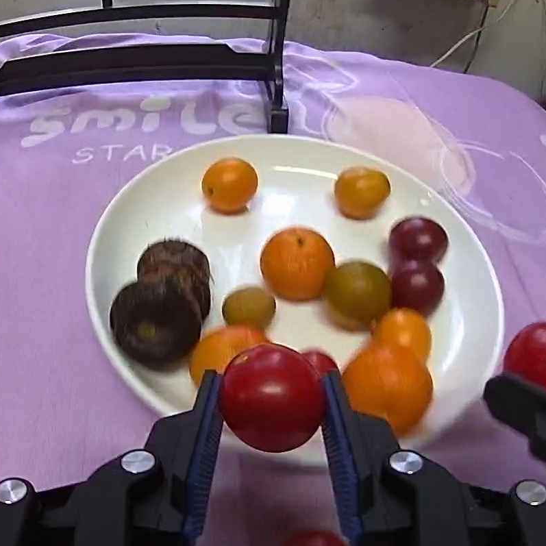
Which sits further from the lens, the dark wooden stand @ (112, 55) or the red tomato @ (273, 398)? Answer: dark wooden stand
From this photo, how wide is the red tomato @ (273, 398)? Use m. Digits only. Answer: 0.027
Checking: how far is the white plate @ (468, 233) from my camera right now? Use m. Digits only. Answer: 0.280
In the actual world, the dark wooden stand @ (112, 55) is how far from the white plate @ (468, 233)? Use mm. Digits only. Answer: 375
